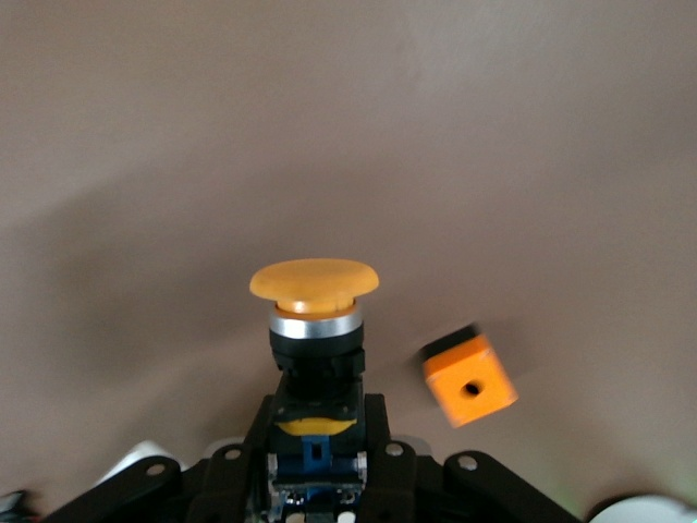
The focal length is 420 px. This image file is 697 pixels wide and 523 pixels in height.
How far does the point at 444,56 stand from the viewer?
1.349 feet

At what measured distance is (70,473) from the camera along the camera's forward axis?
0.612 metres

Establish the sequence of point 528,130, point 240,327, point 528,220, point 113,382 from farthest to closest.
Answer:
point 113,382, point 240,327, point 528,220, point 528,130

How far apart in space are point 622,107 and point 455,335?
300 mm

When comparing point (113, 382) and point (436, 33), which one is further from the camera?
point (113, 382)

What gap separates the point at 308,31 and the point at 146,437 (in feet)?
1.839

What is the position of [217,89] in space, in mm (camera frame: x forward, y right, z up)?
(430, -137, 178)

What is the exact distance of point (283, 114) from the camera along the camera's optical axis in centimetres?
43.6

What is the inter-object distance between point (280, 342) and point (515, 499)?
0.244ft

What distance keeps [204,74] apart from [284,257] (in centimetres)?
20.9

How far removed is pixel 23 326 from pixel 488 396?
0.579 m

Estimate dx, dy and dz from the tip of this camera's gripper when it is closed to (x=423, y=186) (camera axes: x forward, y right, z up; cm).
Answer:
(29.2, 8.9, 14.2)

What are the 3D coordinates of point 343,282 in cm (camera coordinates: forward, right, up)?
(13.1, -0.2, -0.6)

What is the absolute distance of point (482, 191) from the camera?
45.5 cm

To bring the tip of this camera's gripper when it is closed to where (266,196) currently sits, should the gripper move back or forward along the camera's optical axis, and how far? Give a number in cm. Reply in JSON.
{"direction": "forward", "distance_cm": 30.2}

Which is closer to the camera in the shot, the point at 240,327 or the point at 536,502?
the point at 536,502

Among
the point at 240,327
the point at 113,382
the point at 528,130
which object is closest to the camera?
the point at 528,130

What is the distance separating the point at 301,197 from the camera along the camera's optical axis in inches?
18.32

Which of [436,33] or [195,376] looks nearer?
[436,33]

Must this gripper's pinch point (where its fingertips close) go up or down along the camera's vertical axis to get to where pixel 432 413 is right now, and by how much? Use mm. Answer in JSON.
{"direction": "down", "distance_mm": 139}

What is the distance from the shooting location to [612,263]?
1.563 feet

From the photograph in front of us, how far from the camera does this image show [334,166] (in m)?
0.452

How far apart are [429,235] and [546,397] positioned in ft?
0.888

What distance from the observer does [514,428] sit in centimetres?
56.1

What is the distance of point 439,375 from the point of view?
465mm

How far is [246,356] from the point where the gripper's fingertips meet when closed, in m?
0.398

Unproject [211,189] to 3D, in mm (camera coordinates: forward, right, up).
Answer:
(466, -154, 82)
